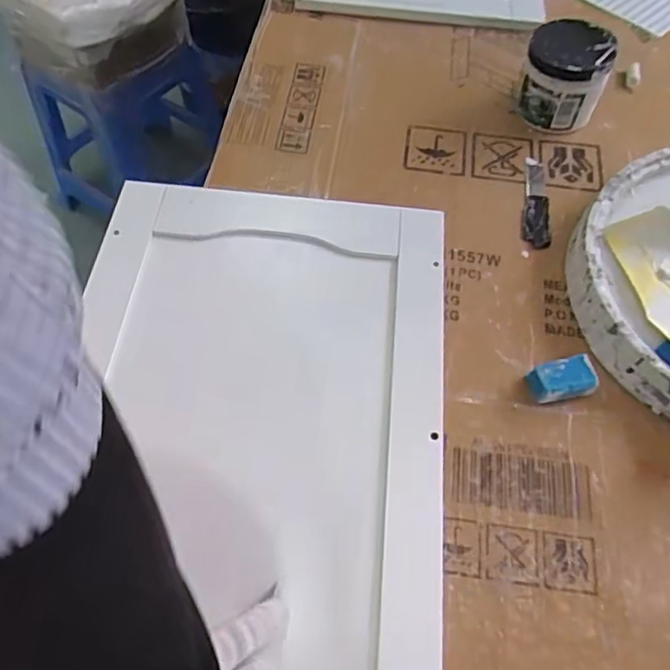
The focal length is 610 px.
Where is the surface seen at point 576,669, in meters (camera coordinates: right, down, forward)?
(0.152, 0.210, 0.381)

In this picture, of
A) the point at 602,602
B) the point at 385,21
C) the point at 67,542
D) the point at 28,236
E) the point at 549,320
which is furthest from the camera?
the point at 385,21

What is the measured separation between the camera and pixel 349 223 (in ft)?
1.771

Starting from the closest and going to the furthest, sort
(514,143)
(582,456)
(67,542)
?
(67,542) < (582,456) < (514,143)

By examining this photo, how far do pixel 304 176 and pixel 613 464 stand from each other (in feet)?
1.221

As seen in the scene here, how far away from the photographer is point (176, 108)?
151.8 centimetres

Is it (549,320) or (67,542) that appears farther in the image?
(549,320)

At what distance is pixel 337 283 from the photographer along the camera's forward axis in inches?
20.46

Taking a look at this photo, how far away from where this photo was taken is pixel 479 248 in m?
0.535

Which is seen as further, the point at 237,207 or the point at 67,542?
the point at 237,207

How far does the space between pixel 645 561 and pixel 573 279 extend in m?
0.220

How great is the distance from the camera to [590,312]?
485mm

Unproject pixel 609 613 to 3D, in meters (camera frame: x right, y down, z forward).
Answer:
(0.180, 0.182, 0.398)

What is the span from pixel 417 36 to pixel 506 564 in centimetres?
55.3

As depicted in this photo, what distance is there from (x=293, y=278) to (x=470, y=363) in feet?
0.547

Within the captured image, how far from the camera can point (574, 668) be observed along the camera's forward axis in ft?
1.253

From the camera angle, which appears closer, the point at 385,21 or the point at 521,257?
the point at 521,257

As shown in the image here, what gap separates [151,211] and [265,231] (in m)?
0.105

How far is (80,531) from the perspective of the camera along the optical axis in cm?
23.8

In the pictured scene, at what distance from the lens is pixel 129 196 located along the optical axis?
21.46 inches

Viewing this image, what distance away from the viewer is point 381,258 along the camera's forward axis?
524mm

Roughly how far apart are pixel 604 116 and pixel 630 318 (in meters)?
0.242

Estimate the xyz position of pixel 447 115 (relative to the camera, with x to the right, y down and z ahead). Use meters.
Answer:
(0.113, -0.222, 0.613)
